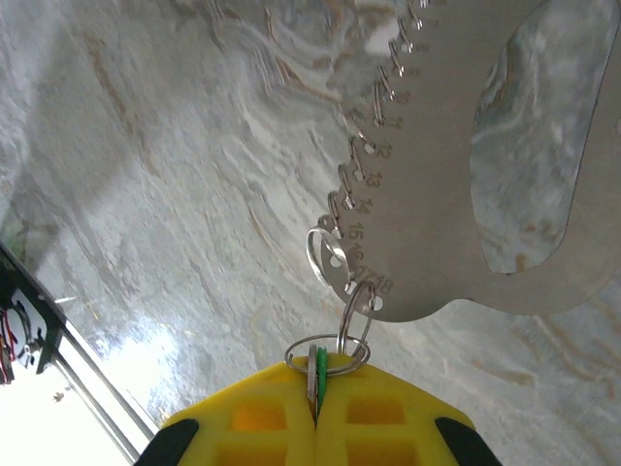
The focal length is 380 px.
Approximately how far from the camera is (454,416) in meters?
0.06

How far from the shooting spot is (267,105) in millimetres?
199

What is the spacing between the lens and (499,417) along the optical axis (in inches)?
6.26

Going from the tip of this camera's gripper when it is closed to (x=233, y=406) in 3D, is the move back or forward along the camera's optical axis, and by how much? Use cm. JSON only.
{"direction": "back", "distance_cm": 2.4}

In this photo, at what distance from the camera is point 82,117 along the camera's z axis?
279 millimetres

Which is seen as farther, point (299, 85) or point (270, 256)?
point (270, 256)

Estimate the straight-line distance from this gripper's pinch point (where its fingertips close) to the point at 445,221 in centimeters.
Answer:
8.1

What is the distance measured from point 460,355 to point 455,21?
0.14 metres

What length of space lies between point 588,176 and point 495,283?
5.1 centimetres

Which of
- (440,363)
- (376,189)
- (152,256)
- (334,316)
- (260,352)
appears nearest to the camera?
(376,189)

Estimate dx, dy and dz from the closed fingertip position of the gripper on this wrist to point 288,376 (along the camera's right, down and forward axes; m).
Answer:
(-0.006, -0.005, -0.012)

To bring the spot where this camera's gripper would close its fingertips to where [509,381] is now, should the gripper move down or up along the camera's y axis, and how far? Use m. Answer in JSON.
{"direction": "down", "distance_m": 0.026}

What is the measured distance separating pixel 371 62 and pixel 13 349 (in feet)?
1.36

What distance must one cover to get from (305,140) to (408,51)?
64 millimetres

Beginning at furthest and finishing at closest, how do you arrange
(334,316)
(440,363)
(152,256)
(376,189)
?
(152,256), (334,316), (440,363), (376,189)

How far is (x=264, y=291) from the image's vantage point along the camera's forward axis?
0.21m

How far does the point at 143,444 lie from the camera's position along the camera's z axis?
0.951 ft

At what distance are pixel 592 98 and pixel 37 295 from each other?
42.0 centimetres

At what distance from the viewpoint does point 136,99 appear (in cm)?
24.8

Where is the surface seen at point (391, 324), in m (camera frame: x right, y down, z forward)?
(0.038, 0.043, 0.179)

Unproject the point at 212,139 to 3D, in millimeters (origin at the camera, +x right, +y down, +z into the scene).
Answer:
(-57, -55, 220)

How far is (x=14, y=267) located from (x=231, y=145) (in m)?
0.29

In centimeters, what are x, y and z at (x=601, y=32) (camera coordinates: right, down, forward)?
(9.9, -6.9, 12.9)

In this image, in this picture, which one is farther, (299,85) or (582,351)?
(299,85)

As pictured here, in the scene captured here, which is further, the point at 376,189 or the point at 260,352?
the point at 260,352

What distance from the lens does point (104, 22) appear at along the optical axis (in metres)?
0.26

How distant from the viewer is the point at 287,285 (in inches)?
8.08
